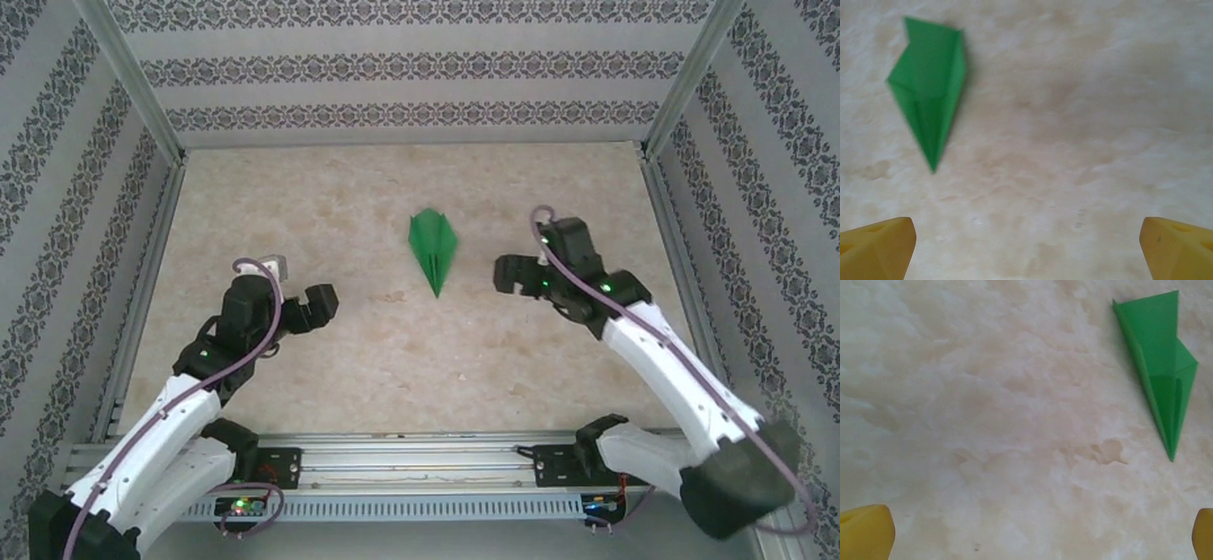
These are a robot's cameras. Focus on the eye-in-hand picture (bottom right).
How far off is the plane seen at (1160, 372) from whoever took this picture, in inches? 13.6 inches
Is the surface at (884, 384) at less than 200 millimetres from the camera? no
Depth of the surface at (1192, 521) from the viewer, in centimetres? 31.2 centimetres
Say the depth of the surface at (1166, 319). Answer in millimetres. 343 millimetres
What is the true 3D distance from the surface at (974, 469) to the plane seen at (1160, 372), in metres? 0.244 metres
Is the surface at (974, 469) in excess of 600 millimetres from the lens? no
